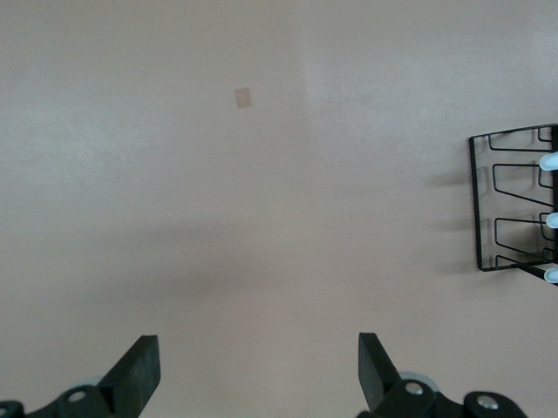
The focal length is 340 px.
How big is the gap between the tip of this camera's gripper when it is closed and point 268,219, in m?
0.412

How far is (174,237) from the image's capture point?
58.5 centimetres

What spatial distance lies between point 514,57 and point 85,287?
0.811 m

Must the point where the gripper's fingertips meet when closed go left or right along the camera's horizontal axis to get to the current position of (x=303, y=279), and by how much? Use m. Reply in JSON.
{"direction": "right", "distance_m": 0.049}

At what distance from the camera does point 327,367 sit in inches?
24.03

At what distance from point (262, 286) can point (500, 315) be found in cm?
41.7

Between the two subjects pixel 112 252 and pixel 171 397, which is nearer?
pixel 112 252

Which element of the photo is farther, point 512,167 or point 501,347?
point 501,347

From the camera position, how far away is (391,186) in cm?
55.6

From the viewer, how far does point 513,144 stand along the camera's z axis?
1.761 ft

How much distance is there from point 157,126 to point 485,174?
543 millimetres

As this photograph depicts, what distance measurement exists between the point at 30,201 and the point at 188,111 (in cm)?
32.3

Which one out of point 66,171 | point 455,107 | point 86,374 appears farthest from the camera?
point 86,374

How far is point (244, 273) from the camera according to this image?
1.933ft

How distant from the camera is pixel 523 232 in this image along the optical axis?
1.830ft

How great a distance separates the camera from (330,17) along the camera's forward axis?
51.9 centimetres

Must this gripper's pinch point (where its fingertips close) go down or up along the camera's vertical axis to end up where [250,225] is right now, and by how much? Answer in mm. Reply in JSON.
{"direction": "up", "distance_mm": 40}

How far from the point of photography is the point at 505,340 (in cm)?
58.9

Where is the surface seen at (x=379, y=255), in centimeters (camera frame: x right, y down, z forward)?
(16.7, 7.3, 57.5)

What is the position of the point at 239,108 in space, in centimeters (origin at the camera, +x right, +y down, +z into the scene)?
(-6.9, -16.9, 54.6)

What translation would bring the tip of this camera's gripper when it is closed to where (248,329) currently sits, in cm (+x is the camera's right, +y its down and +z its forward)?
(-4.9, 14.8, 44.1)

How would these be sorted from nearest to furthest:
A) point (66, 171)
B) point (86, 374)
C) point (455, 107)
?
1. point (455, 107)
2. point (66, 171)
3. point (86, 374)

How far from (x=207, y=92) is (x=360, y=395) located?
0.597 m

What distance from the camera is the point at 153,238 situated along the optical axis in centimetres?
58.6

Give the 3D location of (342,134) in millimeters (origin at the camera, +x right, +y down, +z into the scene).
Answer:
(98, -127, 546)

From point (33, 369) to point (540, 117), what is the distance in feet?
3.257
